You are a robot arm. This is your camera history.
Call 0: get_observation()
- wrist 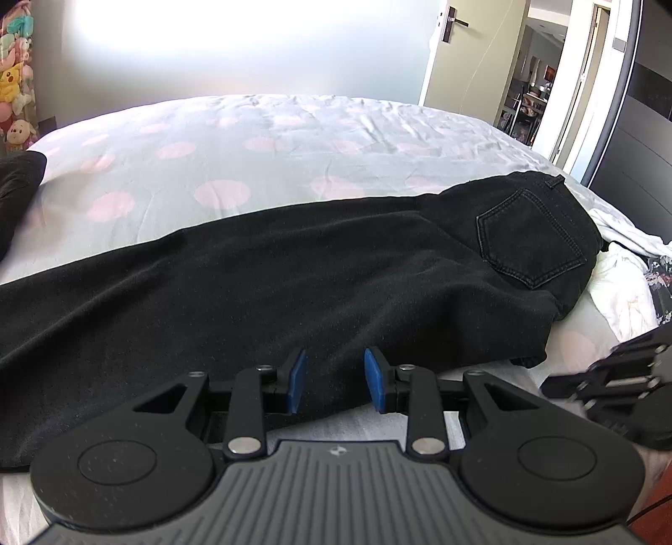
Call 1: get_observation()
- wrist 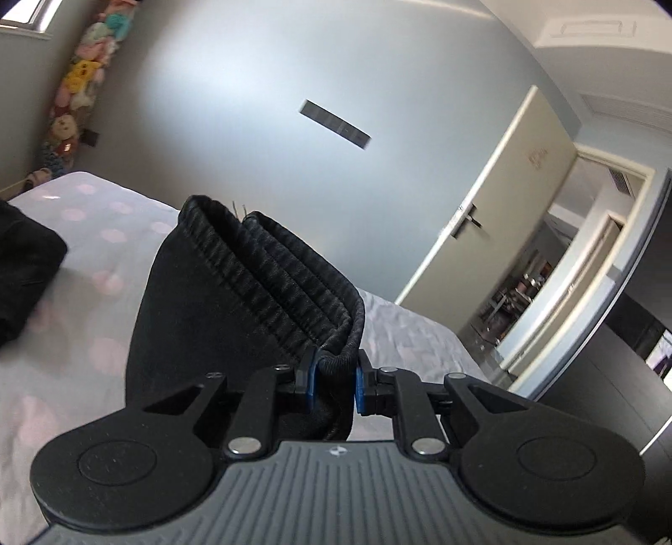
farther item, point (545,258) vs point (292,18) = point (545,258)
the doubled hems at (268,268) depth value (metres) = 0.170
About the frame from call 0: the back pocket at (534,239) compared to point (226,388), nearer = point (226,388)
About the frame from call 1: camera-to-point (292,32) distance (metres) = 1.301
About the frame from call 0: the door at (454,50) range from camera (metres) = 1.505
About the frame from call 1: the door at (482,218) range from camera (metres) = 1.938
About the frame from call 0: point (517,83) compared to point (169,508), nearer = point (169,508)
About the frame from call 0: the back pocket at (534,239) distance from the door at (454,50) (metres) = 1.908
